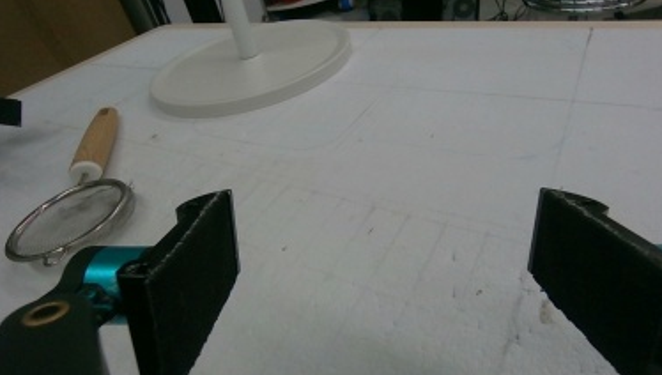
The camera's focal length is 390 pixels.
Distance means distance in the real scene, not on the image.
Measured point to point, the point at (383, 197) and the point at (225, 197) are 127mm apart.
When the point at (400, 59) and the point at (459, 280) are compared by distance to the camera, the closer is the point at (459, 280).
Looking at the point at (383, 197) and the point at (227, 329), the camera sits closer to the point at (227, 329).
